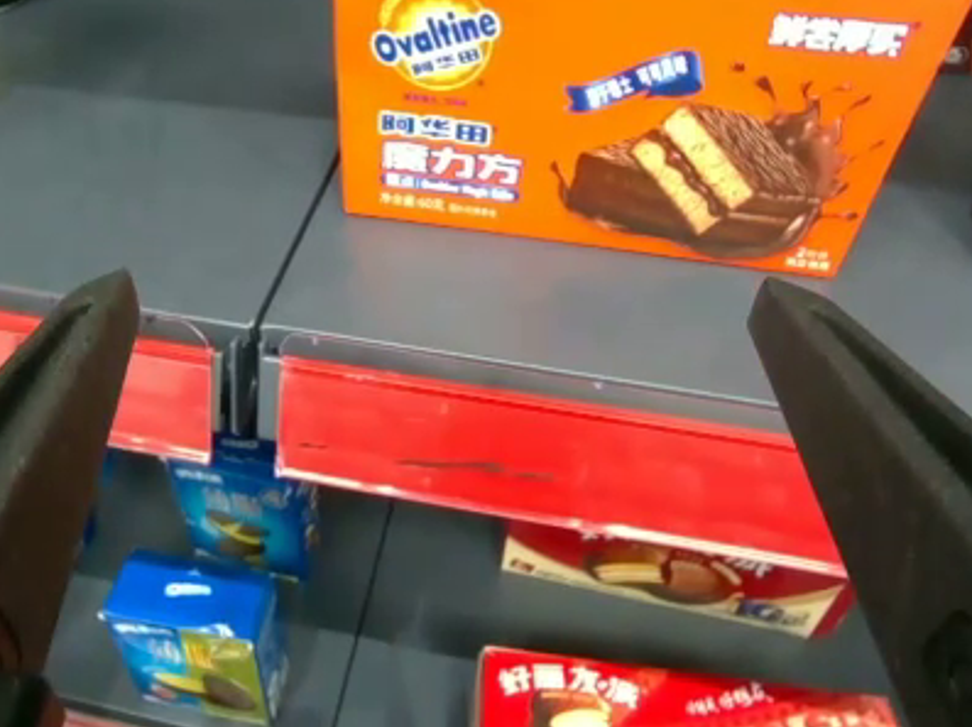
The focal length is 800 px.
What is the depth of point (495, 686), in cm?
47.4
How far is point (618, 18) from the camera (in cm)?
22.9
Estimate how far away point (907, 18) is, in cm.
21.1
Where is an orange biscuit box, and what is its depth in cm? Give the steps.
Pixel: (642, 67)
Edges: (339, 68), (916, 109)
Size in the image = √((916 - 339)² + (109 - 68)²) = 578 px
Real size ≈ 17.2 cm
Distance from the camera = focal length · real size / size in the image = 800 · 17.2 / 578 = 23.8 cm
